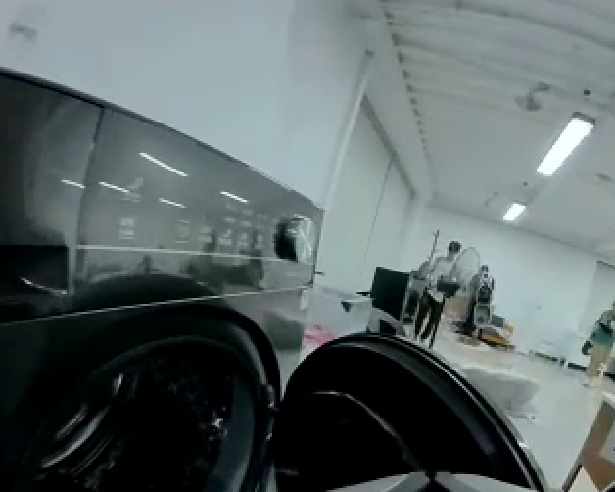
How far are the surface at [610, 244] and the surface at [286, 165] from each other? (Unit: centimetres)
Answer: 508.2 cm
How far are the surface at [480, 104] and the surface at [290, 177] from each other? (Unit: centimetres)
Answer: 208.6 cm
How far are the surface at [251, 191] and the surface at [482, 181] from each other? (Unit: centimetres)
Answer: 474.3 cm
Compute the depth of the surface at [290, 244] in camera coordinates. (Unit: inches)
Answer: 17.5 in
